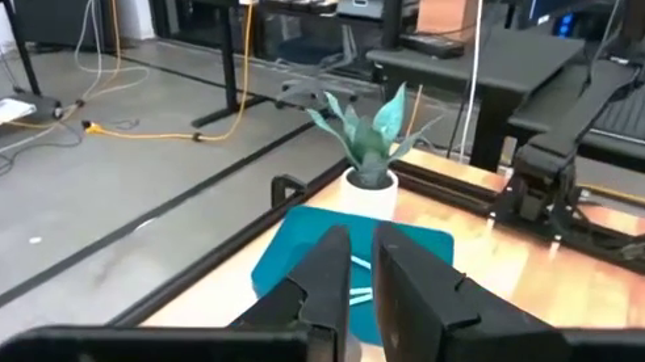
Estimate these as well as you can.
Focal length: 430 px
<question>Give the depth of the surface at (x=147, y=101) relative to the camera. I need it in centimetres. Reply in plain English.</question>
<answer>From where the picture was taken, the surface at (x=147, y=101) is about 364.8 centimetres away.</answer>
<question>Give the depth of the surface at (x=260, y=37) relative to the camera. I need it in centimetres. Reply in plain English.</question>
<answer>From where the picture was taken, the surface at (x=260, y=37) is about 404.1 centimetres away.</answer>
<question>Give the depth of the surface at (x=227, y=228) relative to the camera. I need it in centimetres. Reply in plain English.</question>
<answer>From where the picture was taken, the surface at (x=227, y=228) is about 217.5 centimetres away.</answer>
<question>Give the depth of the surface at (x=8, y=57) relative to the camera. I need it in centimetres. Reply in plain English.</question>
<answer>From where the picture was taken, the surface at (x=8, y=57) is about 409.7 centimetres away.</answer>
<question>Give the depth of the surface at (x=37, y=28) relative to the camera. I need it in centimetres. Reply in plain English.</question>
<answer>From where the picture was taken, the surface at (x=37, y=28) is about 415.1 centimetres away.</answer>
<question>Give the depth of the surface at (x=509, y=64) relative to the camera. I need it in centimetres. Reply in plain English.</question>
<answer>From where the picture was taken, the surface at (x=509, y=64) is about 115.1 centimetres away.</answer>
